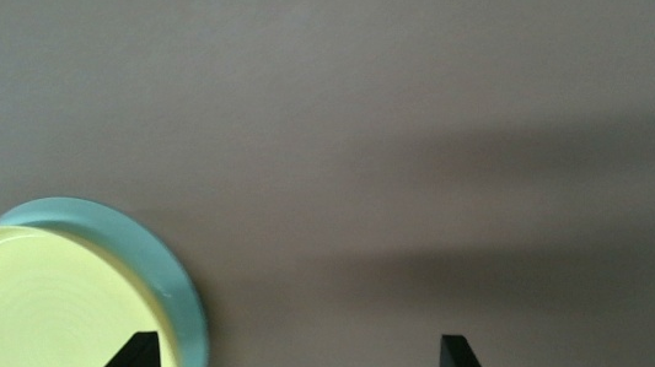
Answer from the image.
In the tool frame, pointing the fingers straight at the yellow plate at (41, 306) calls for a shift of 18.5 centimetres left and 4.6 centimetres down.
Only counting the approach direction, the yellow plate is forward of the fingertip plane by 14.7 centimetres.
